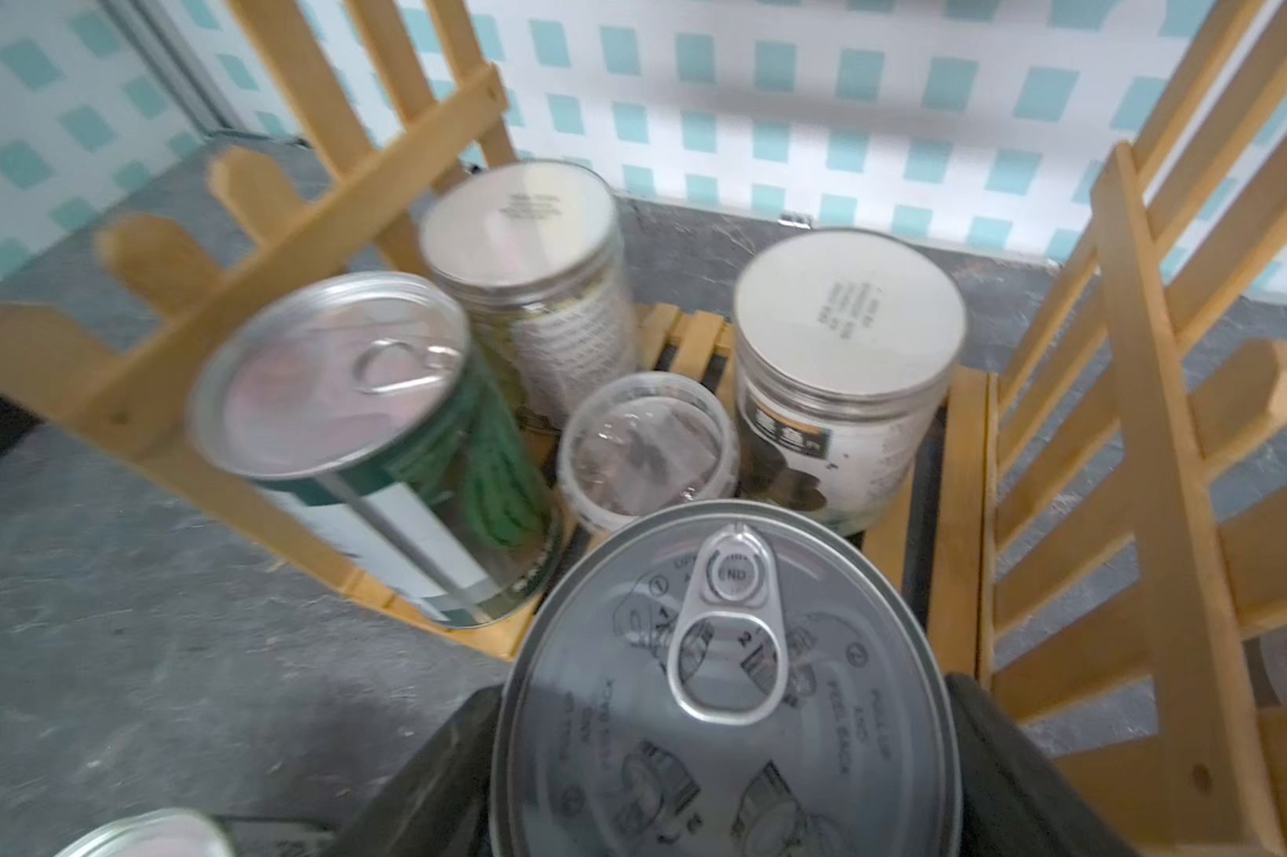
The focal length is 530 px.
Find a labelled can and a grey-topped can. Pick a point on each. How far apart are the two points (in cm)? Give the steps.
Labelled can: pixel (344, 403), depth ≈ 15.3 cm
Grey-topped can: pixel (727, 740), depth ≈ 8.8 cm
Offset across the image ≈ 12.3 cm
Depth offset = 15.3 − 8.8 = 6.5 cm
Total distance = √(offset across the image² + depth offset²) = √(12.3² + 6.5²) = 13.9 cm
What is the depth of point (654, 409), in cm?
21.9
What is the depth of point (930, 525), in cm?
27.1
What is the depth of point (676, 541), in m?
0.11
